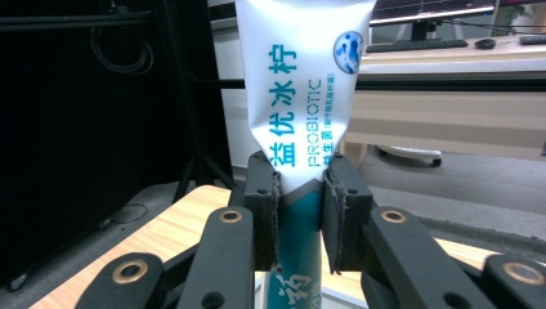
1. I'd like the distance from the camera to pixel <300, 294>. Answer in a sentence.
The distance between the lens and pixel <300, 294> is 0.097 metres.
2. What's the distance to pixel <329, 135> from the camera position? Answer in a sentence.
The camera sees pixel <329, 135> at a depth of 0.088 metres.
3. How far off is pixel <428, 269> from pixel <300, 294>? Answer in a sentence.
The real-world distance between pixel <300, 294> and pixel <428, 269> is approximately 0.054 metres.
4. From where this photo was taken, how far away is pixel <480, 234>? Answer in a sentence.
Pixel <480, 234> has a depth from the camera of 1.168 metres.
5. What's the z-distance of pixel <309, 94> from the camera? Answer in a sentence.
By my estimate, pixel <309, 94> is 0.083 metres from the camera.
